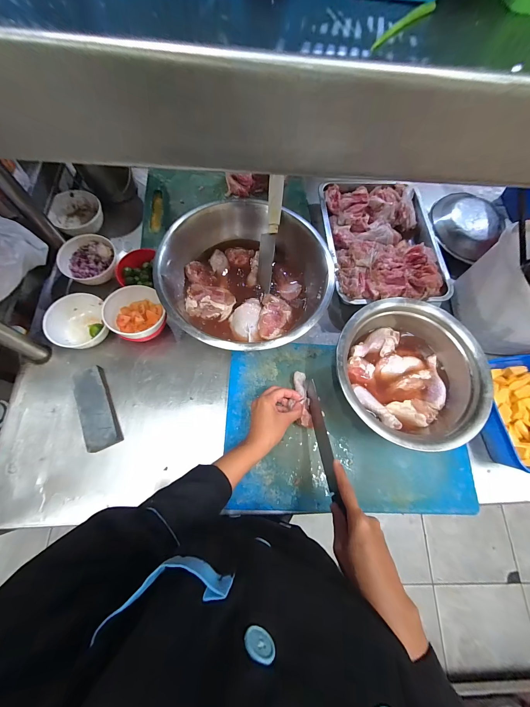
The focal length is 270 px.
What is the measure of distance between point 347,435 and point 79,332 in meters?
0.56

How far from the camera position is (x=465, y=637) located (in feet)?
3.49

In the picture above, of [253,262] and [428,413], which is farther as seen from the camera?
[253,262]

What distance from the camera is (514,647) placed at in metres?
1.08

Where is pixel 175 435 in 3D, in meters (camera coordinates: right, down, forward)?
(-0.163, 0.148, 0.491)

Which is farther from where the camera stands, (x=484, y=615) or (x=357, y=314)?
(x=484, y=615)

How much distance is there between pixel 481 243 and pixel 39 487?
104.1cm

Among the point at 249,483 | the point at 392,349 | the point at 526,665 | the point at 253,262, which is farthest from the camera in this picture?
the point at 526,665

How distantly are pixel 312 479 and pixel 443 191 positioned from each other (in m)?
0.88

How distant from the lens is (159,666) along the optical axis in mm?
142

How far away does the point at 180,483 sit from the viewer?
37.3cm

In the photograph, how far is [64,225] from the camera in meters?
0.61

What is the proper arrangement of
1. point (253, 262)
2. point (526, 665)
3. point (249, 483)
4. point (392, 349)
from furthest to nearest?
point (526, 665)
point (253, 262)
point (392, 349)
point (249, 483)

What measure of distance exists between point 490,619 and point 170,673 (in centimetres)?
164.8

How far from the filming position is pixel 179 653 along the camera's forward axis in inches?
5.89

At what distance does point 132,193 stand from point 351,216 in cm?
54.4

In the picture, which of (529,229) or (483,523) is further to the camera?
(483,523)

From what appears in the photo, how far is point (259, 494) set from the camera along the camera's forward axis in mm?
447

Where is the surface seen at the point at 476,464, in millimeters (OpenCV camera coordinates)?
(402, 210, 513)

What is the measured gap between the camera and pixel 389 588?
0.947 feet

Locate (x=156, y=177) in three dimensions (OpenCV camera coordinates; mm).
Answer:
(-264, -426, 655)

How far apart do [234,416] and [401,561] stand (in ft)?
4.30

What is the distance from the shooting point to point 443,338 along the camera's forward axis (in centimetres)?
51.2
